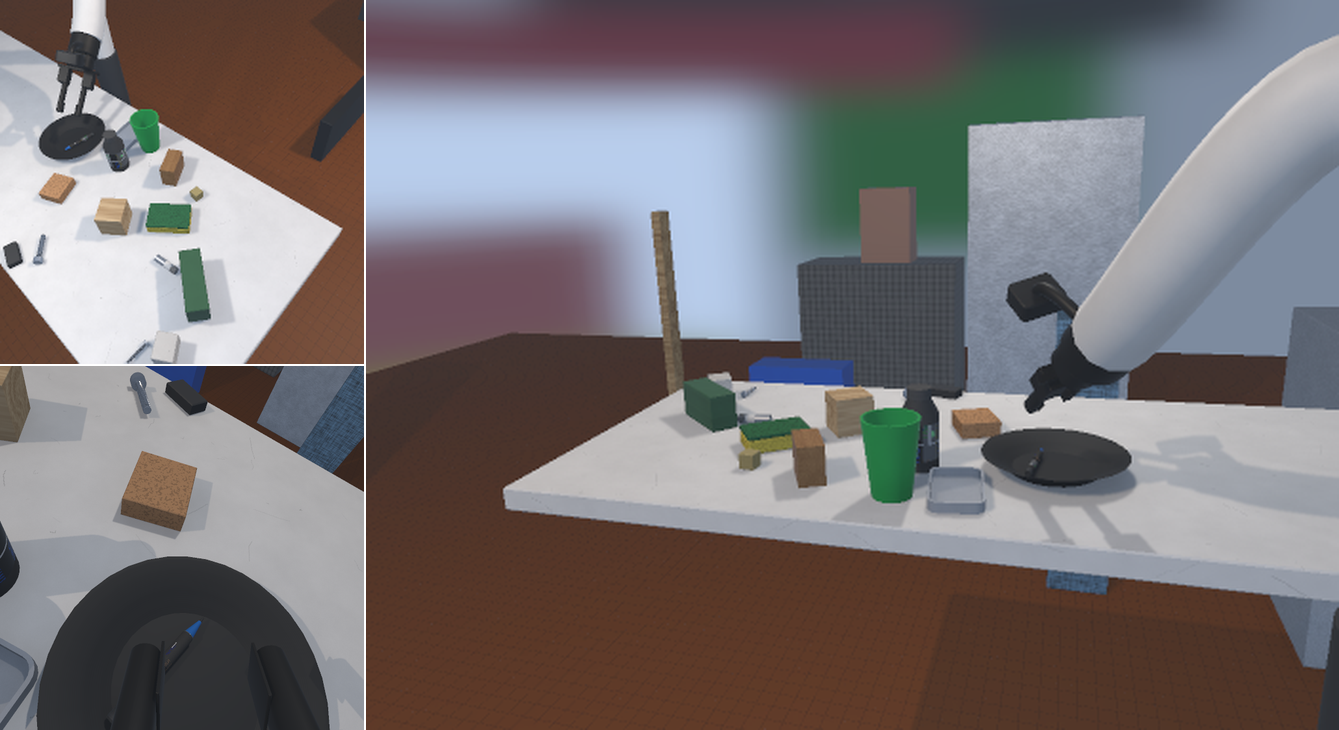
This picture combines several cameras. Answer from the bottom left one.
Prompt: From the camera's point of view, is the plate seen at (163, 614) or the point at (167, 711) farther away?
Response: the plate seen at (163, 614)

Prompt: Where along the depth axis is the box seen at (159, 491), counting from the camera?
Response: 26 centimeters

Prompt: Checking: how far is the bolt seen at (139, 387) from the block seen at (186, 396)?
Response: 6 centimeters

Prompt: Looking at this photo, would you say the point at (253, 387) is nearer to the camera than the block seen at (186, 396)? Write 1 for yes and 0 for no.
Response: 0

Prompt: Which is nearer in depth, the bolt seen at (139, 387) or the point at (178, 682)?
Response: the point at (178, 682)

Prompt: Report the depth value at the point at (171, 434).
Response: 34 centimeters

